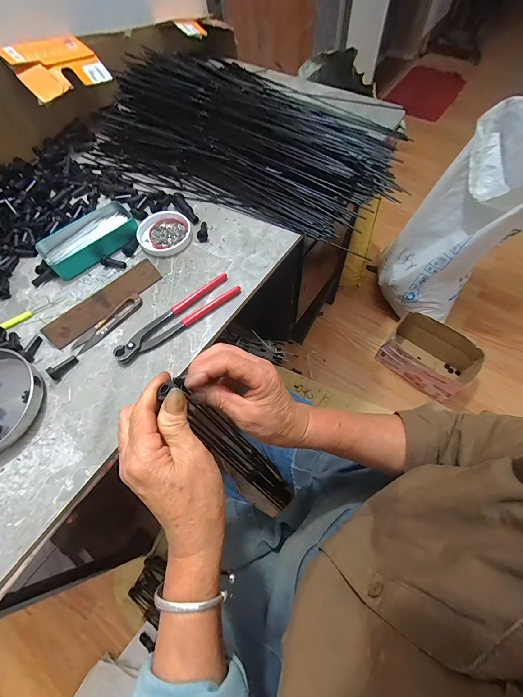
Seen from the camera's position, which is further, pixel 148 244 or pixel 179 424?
pixel 148 244

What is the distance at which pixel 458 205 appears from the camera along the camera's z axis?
102.8 cm

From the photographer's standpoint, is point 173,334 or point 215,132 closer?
point 173,334

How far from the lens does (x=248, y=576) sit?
1.451ft

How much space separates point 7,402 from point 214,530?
1.213 ft

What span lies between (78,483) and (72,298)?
0.282 meters

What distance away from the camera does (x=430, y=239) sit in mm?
1106

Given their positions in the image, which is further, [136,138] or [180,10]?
[180,10]

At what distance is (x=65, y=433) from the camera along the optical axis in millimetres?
377

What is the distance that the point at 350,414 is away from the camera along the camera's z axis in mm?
331

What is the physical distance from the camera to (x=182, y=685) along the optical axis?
7.63 inches

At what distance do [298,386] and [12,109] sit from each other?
1.092 meters

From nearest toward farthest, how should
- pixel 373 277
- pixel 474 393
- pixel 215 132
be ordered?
pixel 215 132
pixel 474 393
pixel 373 277

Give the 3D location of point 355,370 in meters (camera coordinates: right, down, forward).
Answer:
(0.389, 0.090, 1.233)

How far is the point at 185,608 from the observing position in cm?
20.7

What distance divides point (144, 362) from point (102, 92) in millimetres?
639

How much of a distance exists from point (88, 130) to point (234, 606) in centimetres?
96.3

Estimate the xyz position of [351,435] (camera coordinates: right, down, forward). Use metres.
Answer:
(0.095, 0.092, 0.315)

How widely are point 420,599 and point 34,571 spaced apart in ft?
3.858

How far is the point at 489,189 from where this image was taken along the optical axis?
92.7 centimetres

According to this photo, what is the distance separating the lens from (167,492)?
0.214 metres

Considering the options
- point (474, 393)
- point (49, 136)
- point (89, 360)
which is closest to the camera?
point (89, 360)

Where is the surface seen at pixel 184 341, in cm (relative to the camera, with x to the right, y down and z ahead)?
(-11.1, -0.9, 42.6)
